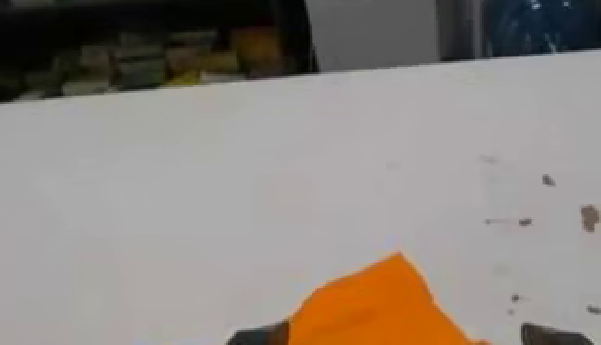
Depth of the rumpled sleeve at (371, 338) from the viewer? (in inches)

9.5 inches

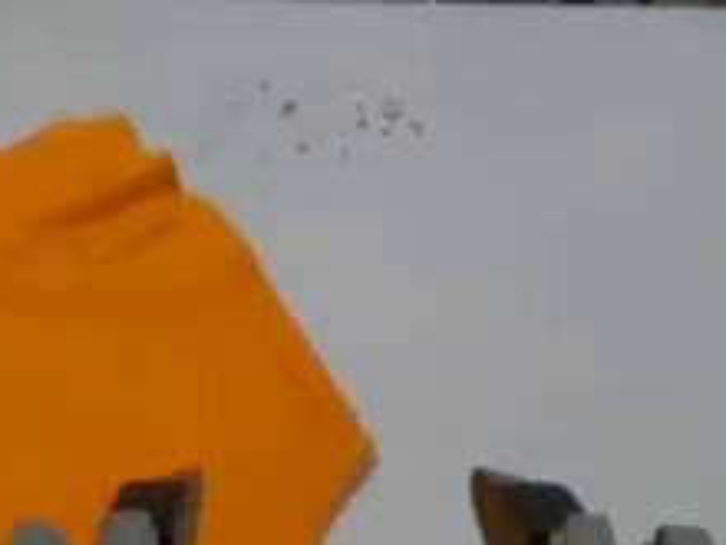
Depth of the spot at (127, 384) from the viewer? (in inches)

15.8 inches

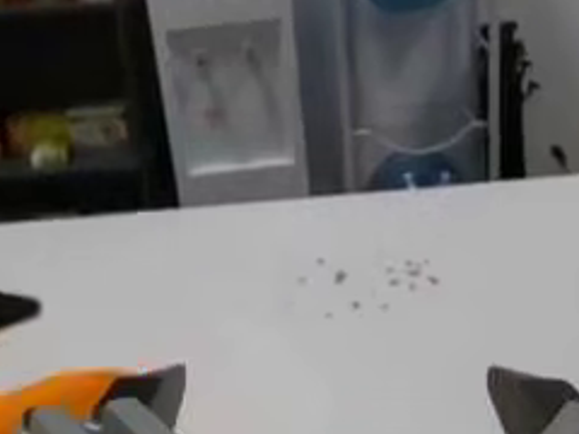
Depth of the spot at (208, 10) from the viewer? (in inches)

64.1 inches

